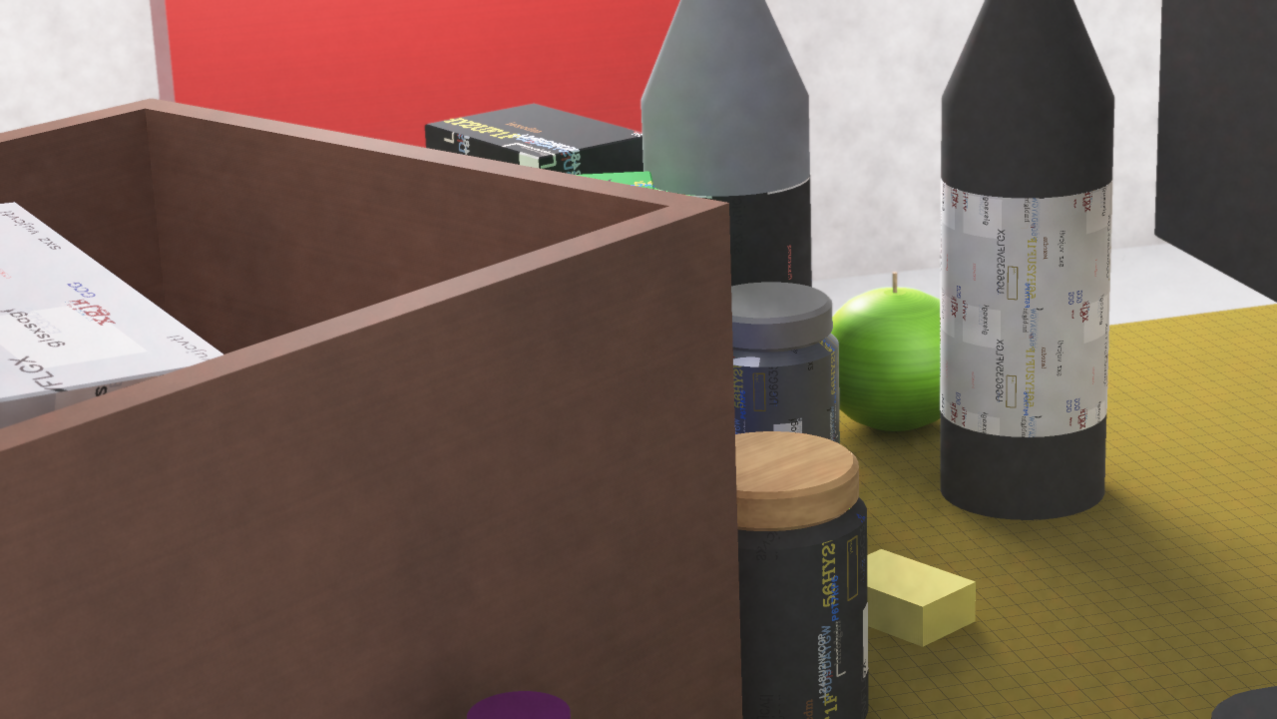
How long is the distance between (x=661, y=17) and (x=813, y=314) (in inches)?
55.97

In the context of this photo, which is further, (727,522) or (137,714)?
(727,522)

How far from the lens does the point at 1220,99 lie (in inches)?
38.88

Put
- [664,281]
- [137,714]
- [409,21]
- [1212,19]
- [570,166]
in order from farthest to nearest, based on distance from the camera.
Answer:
[409,21], [570,166], [1212,19], [664,281], [137,714]

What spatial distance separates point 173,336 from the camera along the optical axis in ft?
2.210

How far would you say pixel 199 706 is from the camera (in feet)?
2.127

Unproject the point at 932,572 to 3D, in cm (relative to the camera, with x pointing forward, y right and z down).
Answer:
(99.6, 12.1, 8.8)

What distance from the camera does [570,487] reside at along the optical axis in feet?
2.454

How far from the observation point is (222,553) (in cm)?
64.5

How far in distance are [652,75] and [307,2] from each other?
126.7 cm

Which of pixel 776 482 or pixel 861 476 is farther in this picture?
pixel 861 476

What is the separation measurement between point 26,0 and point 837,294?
1241 mm

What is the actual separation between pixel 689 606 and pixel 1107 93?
367 millimetres

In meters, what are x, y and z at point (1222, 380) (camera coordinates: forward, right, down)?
(1.261, 0.305, 0.011)

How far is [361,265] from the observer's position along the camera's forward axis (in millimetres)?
891

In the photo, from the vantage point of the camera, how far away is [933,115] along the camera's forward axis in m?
3.649

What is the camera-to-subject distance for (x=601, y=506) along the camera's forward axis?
2.497 ft
